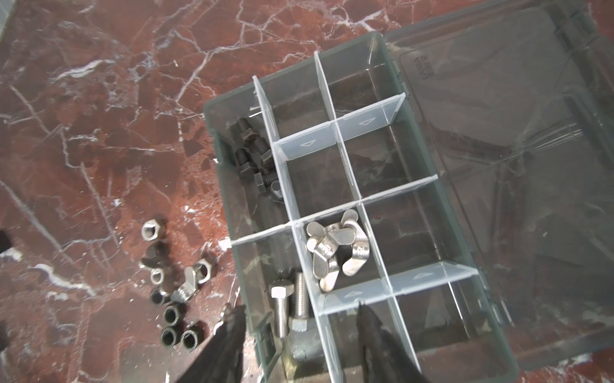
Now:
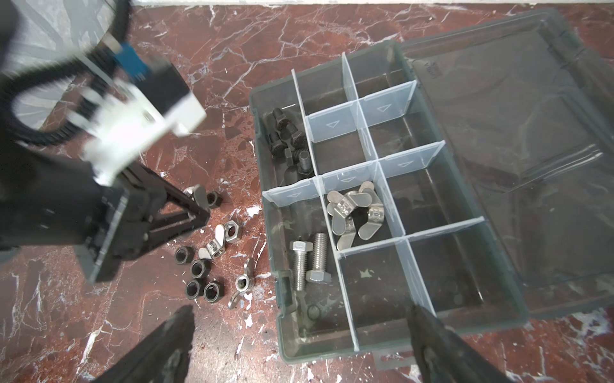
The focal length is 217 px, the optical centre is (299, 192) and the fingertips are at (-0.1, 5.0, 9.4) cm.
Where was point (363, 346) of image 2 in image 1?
out of view
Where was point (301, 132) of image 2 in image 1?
[272, 152]
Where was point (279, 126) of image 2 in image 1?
[245, 143]
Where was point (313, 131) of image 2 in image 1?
[286, 153]
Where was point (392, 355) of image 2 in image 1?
out of view
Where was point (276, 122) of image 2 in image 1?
[241, 137]
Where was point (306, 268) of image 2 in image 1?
[288, 313]
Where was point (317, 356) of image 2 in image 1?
out of view
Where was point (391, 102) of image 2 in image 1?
[375, 115]
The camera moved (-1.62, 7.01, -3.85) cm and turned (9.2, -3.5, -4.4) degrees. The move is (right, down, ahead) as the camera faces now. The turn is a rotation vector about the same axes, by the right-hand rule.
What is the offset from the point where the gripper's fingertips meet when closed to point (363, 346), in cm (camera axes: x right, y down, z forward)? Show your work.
Match in image 1: out of view, so can't triangulate
Depth by eye ~ 17.8 cm
Right of the camera ~ 5.3 cm
Down from the camera ~ 11.9 cm
From the fingertips = (right, down, depth) - fingertips = (5.3, 11.9, 17.8) - (-0.1, 5.0, 9.4) = (5.4, 6.9, 8.4) cm
Between the fingers? no
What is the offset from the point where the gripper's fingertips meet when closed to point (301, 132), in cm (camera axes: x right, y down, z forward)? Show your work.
Match in image 1: (272, 152)
Lens distortion: small
Corrected for the turn = (272, 152) rotated by (-9.2, 3.5, 4.4) degrees = (287, 186)
Parallax in y = 186 - 132 = 54 px
Pixels from centre = 186 - 192 = -6 px
Depth = (focal length * move down - pixels from centre * move ahead) / parallax = (217 * 7.01 - (-6) * (-3.85)) / 54 = (1521.17 - 23.1) / 54 = 1498.07 / 54 = 27.7 cm
Right of the camera ~ 0.3 cm
Down from the camera ~ -7.2 cm
From the fingertips = (right, down, depth) - fingertips = (0.3, -7.2, 27.7) - (-0.1, 5.0, 9.4) = (0.4, -12.2, 18.3) cm
Between the fingers? no
